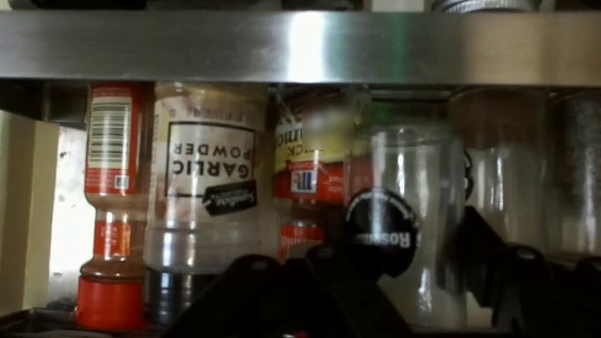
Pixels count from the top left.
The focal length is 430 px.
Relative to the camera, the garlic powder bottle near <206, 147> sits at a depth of 15.8 cm.
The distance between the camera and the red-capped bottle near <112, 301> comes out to 18.0 cm.
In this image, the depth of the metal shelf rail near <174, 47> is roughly 15.2 cm.
